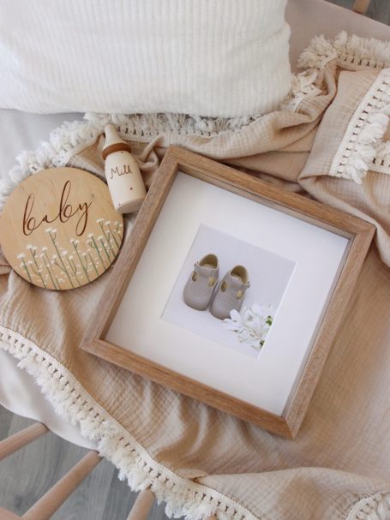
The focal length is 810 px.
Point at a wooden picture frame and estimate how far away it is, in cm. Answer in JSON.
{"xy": [266, 198], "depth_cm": 99.3}
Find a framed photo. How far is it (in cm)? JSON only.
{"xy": [230, 290], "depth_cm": 98.6}
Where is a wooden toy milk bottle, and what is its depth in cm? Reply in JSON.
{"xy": [122, 173], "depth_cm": 100.0}
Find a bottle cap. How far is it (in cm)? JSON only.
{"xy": [113, 141], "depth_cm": 101.3}
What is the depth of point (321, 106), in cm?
101.1
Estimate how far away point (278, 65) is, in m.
0.979
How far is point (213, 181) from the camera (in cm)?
100.5
